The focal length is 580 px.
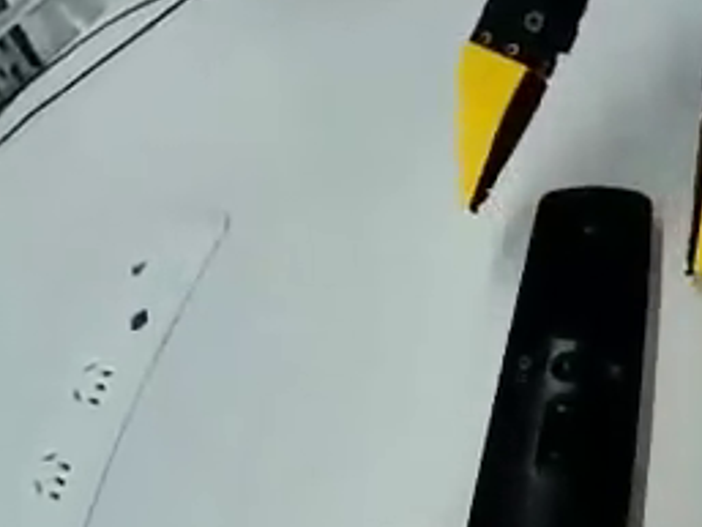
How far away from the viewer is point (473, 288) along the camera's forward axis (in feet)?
0.615

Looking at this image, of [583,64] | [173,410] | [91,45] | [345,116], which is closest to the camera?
[173,410]

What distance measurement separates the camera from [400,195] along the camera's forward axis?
0.231 metres

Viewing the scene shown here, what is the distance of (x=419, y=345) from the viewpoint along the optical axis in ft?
0.596

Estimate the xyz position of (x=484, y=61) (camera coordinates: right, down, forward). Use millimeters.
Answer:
(36, -59, 156)

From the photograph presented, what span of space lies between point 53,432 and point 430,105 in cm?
23.1

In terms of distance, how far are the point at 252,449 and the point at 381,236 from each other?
0.300 feet

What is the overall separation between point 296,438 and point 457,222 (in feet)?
0.313

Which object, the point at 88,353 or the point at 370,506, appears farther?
the point at 88,353

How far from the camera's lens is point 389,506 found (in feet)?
0.498

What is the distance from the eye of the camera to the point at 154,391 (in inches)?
8.56

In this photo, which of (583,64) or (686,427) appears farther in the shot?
(583,64)

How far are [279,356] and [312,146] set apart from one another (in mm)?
118

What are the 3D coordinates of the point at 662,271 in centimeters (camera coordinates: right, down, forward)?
(9.6, 0.2, 16.1)

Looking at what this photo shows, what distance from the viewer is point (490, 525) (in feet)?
0.410

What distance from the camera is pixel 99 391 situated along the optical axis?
0.761ft

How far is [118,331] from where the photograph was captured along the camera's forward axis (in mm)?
251

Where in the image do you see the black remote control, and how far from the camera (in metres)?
(555, 451), 0.128 metres
